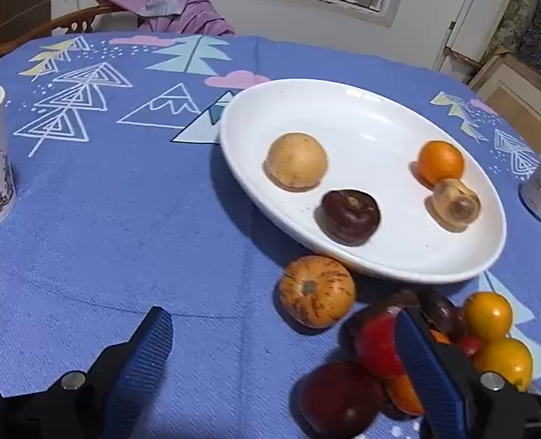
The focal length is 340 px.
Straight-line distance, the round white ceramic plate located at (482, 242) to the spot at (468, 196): 3.9 cm.
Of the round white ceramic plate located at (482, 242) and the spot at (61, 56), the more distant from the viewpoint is the spot at (61, 56).
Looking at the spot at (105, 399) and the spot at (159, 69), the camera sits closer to the spot at (105, 399).
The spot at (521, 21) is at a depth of 109.1 cm.
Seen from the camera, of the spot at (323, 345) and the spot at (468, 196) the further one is the spot at (468, 196).
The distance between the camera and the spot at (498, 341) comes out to 14.6 cm.
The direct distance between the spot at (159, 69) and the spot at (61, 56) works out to 15.7 cm.
